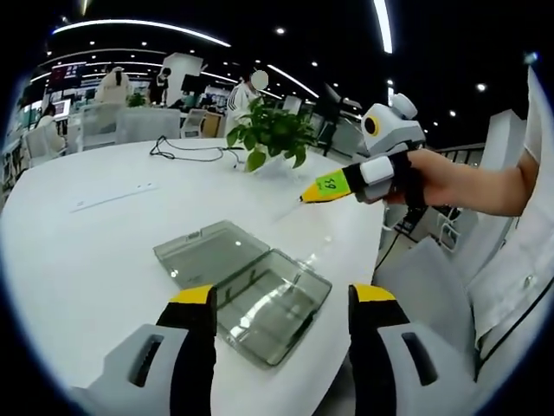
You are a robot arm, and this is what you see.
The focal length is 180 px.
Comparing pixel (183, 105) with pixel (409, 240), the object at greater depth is pixel (183, 105).
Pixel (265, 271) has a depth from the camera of 29.5 centimetres.
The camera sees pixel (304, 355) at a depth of 17.8 centimetres.
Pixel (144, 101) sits 202.2 centimetres from the camera.
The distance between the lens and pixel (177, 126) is 94.8 centimetres.
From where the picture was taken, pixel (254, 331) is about 19.6 centimetres away.
